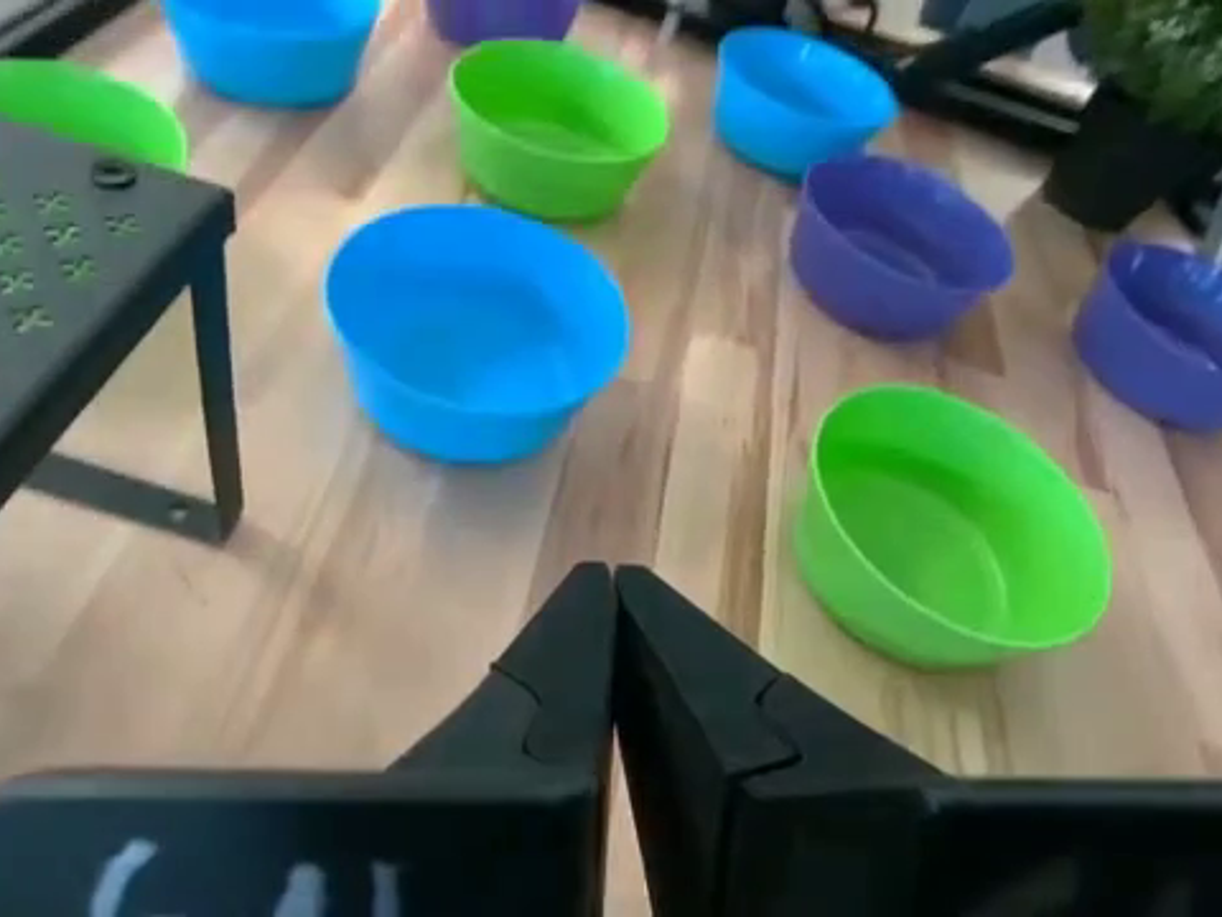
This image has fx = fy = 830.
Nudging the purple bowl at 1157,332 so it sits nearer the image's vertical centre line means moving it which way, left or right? Left.
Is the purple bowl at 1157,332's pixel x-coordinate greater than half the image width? Yes.
